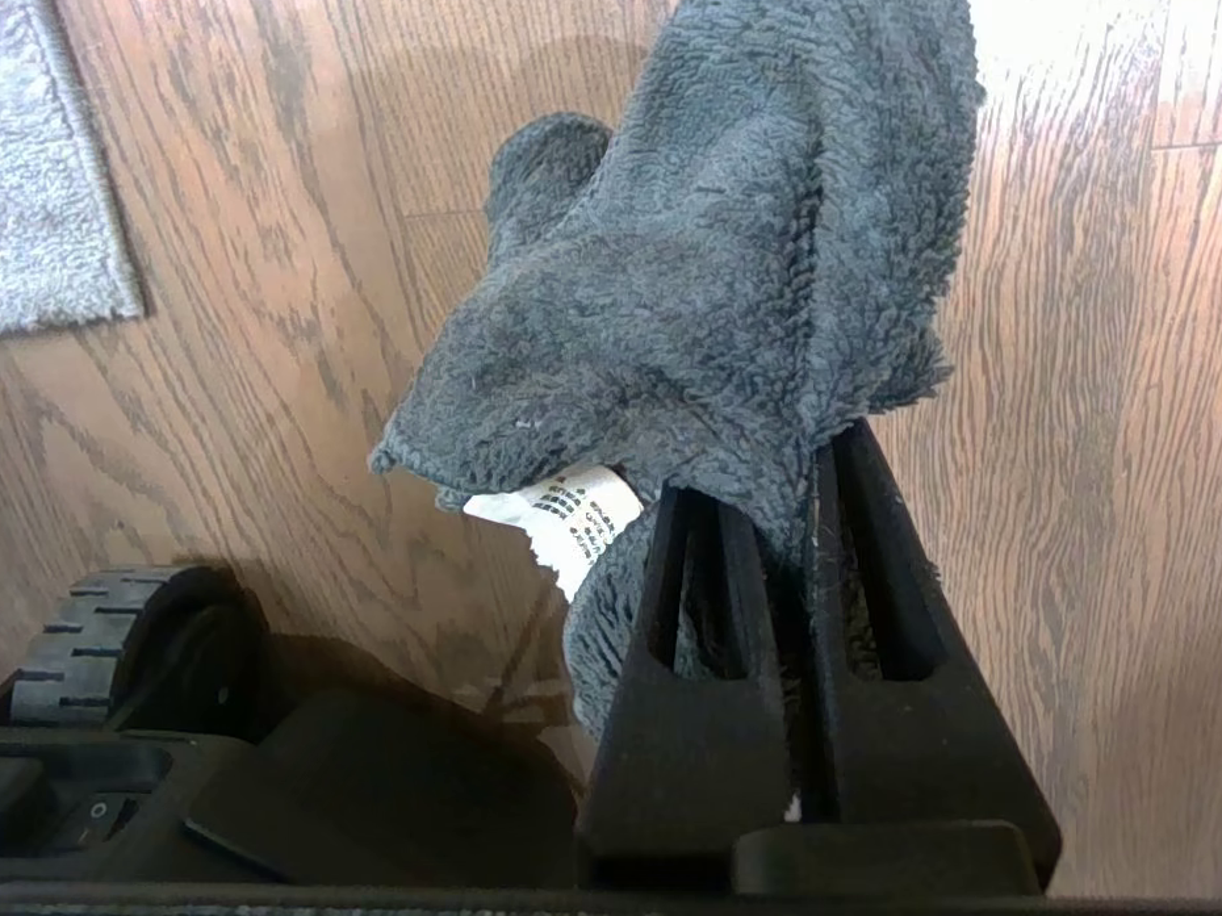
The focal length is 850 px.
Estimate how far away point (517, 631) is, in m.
0.513
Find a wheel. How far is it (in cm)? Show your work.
Pixel: (128, 605)
Endpoints: (69, 591), (141, 671)
Size in pixels = sqrt((141 - 69)^2 + (671 - 591)^2) = 108 px
Actual size: about 6.0 cm
Depth = focal length * actual size / size in pixels = 850 * 6.0 / 108 = 47.2 cm
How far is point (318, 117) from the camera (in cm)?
39.8
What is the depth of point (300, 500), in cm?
48.1
